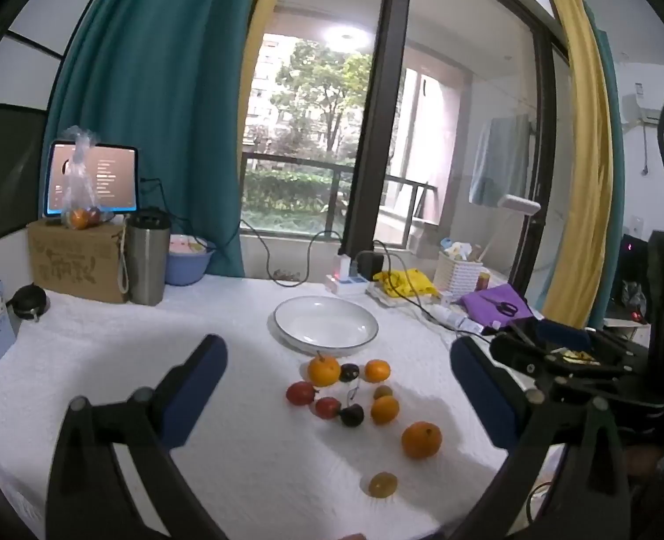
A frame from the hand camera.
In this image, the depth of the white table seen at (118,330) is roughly 314 millimetres.
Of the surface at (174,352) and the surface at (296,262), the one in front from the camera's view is the surface at (174,352).
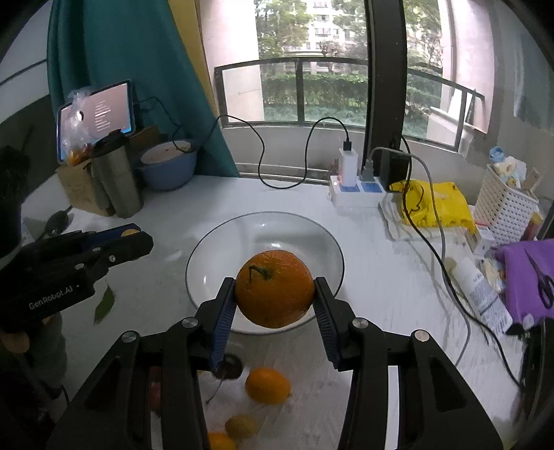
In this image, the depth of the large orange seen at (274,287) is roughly 96 millimetres.
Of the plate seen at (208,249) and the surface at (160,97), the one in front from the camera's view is the plate seen at (208,249).
